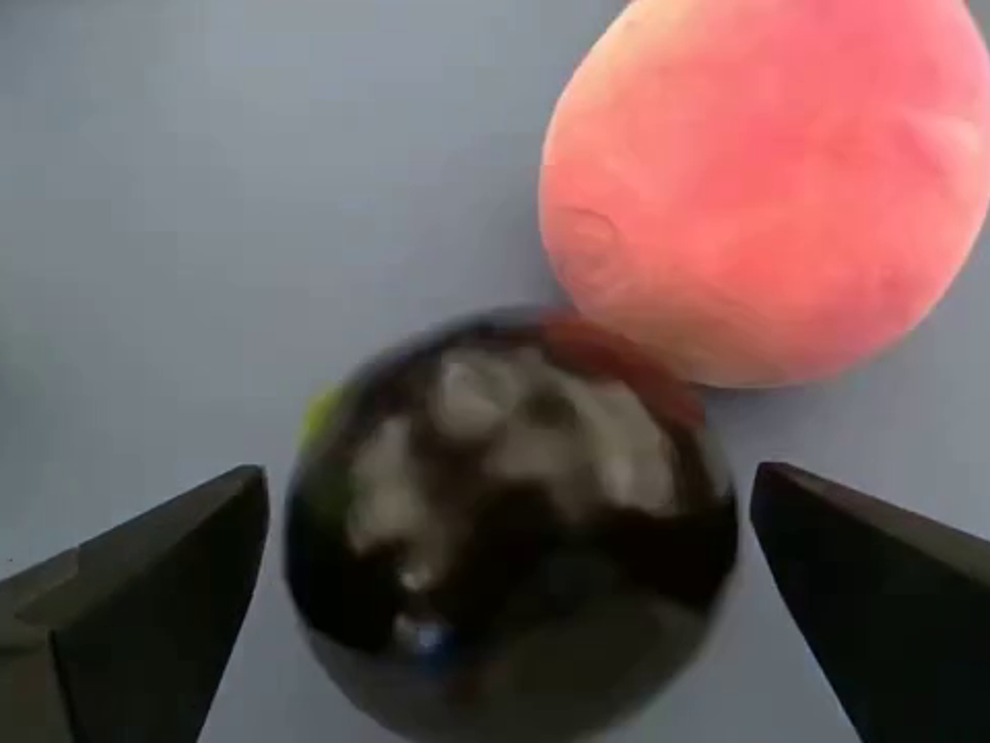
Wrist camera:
Question: Slicing the image top to bottom at a point between the dark ball at (508, 514) and the pink peach at (772, 176), would the dark ball at (508, 514) be in the left or right half?
Answer: Left

Question: Suppose a caption reads 'the dark ball at (508, 514) appears on the right side of the pink peach at (772, 176)'. Is the caption in error?
Answer: Yes

